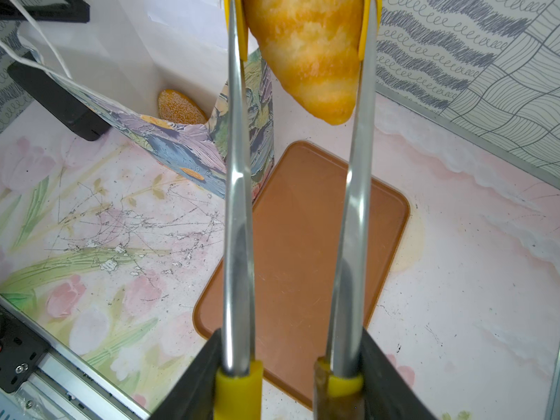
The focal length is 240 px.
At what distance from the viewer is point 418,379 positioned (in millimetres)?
388

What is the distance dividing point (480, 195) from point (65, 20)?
678mm

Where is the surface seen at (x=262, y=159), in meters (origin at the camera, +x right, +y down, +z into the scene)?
(-0.027, -0.076, 0.378)

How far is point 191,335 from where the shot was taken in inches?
15.81

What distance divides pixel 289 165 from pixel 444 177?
32.0 centimetres

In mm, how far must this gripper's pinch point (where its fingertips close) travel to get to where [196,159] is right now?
230

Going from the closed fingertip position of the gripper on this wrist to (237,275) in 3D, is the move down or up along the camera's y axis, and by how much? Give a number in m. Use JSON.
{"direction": "up", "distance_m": 0.030}

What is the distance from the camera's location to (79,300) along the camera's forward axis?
0.414 meters

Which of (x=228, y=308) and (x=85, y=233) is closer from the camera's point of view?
(x=228, y=308)

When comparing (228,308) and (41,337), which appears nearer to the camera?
(228,308)

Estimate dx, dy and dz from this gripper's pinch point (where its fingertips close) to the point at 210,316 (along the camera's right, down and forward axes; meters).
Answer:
(-0.120, 0.118, 0.309)

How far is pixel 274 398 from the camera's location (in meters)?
0.381

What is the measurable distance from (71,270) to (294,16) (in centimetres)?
52.7

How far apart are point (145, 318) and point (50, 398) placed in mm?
165

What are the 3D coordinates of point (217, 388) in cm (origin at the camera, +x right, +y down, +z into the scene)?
(-1.9, 5.1, 7.4)

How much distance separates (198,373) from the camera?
7.2cm

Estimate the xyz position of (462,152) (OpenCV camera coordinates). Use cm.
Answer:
(38.8, -11.4, 48.7)

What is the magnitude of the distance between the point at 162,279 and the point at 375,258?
0.383 m

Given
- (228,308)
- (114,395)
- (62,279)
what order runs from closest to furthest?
(228,308)
(114,395)
(62,279)

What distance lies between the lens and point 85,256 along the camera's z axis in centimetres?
43.1

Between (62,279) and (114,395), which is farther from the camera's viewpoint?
(62,279)

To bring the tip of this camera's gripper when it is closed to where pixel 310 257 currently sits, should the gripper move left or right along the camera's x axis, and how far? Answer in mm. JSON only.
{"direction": "right", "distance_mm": 53}

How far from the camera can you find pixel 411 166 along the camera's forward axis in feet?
1.571

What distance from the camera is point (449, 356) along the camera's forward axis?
0.397 metres

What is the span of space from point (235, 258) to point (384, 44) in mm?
553

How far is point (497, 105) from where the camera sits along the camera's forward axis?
437mm

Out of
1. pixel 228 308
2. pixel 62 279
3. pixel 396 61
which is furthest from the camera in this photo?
pixel 396 61
